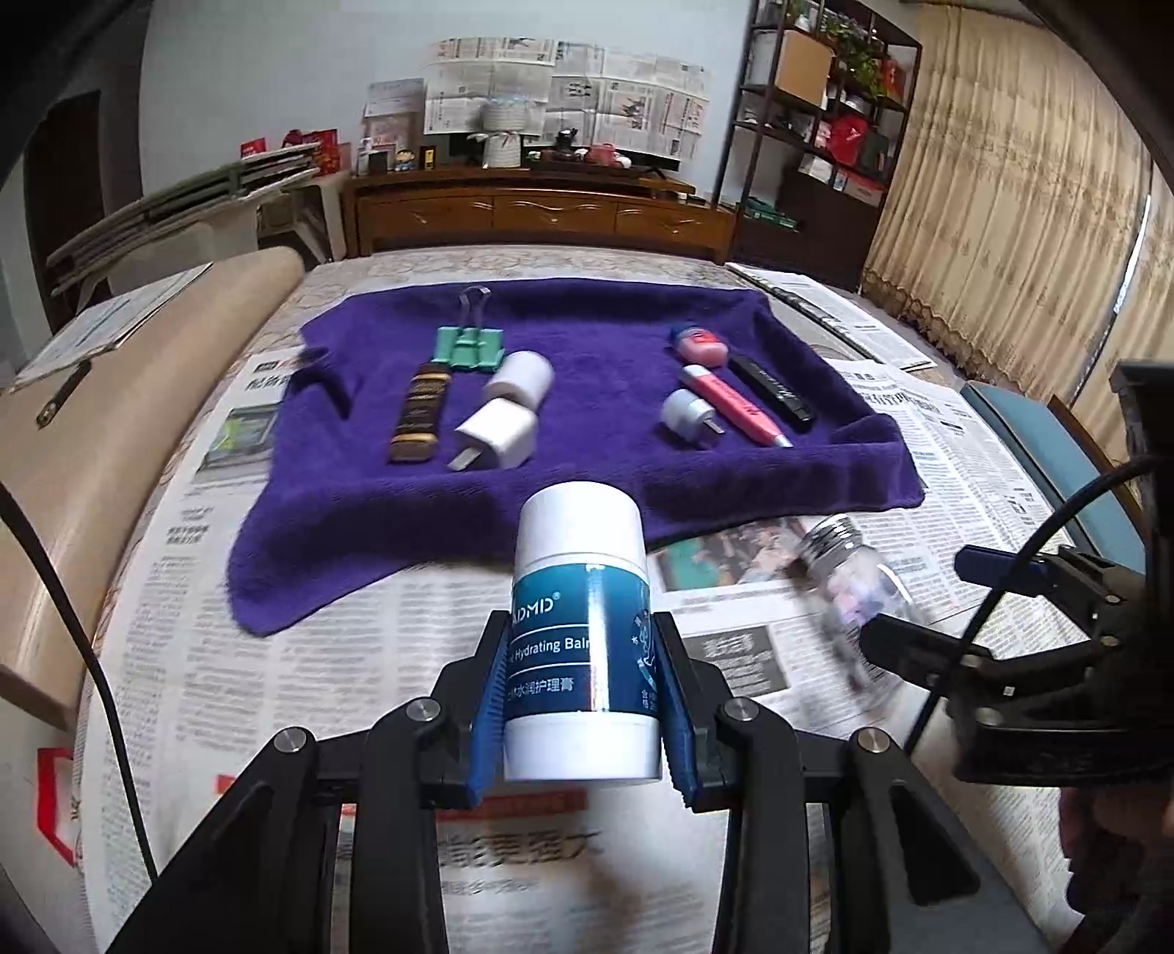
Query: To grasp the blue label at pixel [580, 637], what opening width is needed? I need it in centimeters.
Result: 3.1 centimeters
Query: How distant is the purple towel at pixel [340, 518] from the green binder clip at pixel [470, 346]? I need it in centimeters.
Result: 15.7 centimeters
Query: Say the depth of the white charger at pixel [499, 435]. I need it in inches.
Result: 7.5 inches
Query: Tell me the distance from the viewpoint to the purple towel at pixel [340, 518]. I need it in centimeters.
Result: 15.3 centimeters
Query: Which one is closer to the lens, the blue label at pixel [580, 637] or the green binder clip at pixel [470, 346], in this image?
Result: the blue label
